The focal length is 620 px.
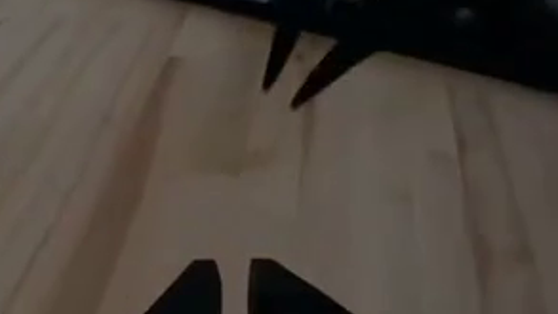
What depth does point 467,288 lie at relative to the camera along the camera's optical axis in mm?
454

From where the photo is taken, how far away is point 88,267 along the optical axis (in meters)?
0.38

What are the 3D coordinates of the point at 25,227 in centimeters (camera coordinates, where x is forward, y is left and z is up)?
(39.1, 16.9, -4.7)

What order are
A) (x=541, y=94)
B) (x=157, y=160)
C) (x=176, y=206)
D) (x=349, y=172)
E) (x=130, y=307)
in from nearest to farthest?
(x=130, y=307), (x=176, y=206), (x=157, y=160), (x=349, y=172), (x=541, y=94)

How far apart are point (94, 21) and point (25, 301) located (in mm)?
350

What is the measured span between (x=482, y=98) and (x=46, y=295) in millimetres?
495

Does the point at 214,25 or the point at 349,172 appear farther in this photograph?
the point at 214,25

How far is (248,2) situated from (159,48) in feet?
0.44

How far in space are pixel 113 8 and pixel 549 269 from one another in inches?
18.58

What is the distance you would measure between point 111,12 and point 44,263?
0.34 metres

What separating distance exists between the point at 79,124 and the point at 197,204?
124 mm

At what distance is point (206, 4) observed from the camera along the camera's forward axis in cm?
69.0

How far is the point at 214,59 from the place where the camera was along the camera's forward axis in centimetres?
60.9

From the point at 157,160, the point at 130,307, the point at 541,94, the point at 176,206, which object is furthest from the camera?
the point at 541,94

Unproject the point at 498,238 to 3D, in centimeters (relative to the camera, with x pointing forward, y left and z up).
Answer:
(50.6, -16.7, -6.4)

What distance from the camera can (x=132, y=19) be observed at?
2.083 feet

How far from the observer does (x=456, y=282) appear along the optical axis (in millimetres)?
456

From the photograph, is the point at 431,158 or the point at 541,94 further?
the point at 541,94

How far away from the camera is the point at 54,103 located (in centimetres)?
49.8

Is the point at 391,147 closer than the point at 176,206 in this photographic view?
No

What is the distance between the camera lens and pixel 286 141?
536mm

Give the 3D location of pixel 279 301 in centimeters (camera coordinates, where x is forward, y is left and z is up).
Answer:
(8.7, 0.0, -2.0)

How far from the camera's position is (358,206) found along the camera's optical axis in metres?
0.49
